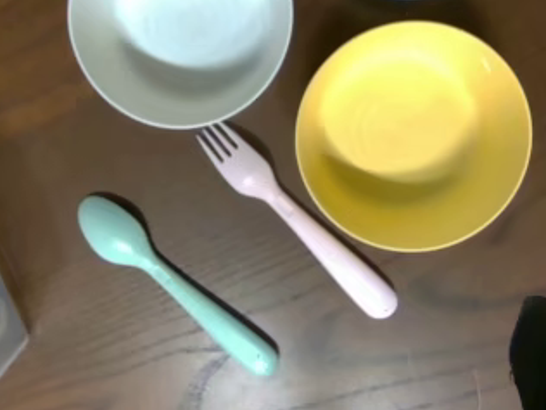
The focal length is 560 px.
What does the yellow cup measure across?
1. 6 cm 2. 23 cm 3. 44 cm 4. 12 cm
4
